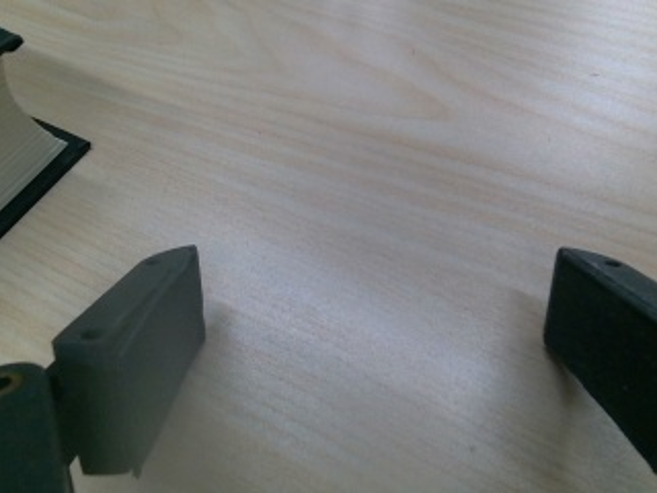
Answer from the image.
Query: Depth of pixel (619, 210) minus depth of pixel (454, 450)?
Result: Roughly 1.1 inches.
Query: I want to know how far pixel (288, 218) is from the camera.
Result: 4.7 inches, roughly.
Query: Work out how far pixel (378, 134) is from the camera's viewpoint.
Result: Maybe 5.2 inches.
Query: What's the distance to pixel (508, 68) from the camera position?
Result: Depth: 5.7 inches.
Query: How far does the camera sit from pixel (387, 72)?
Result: I'd estimate 5.7 inches.
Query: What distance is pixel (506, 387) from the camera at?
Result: Somewhere near 3.8 inches.
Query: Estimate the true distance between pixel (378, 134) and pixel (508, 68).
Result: I get 2.1 inches.
